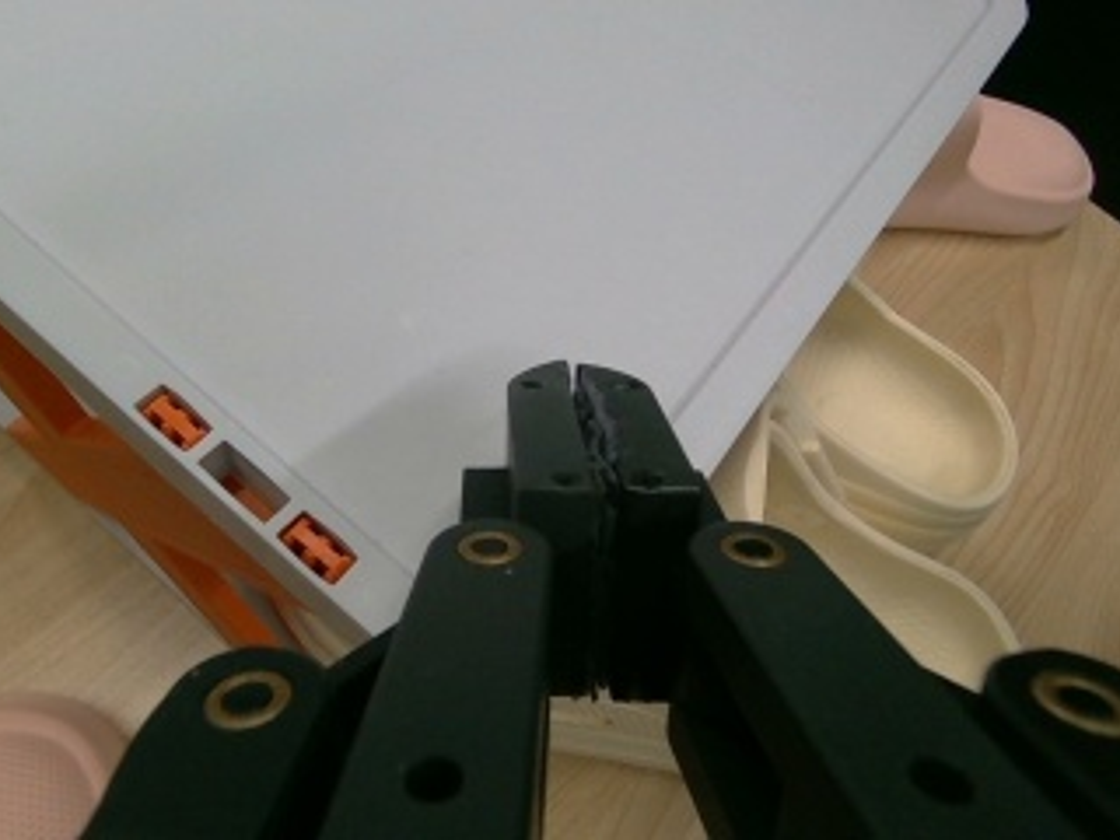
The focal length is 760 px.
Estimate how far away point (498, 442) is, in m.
0.11
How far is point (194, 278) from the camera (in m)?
0.12
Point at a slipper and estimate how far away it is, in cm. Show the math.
Pixel: (1006, 183)
Opposite edges: (986, 233), (996, 100)
Size in the image = √((996 − 986)² + (233 − 100)²) = 133 px
Physical size ≈ 7.3 cm
Depth = focal length × physical size / size in the image = 760 × 7.3 / 133 = 41.7 cm
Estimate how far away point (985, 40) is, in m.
0.18
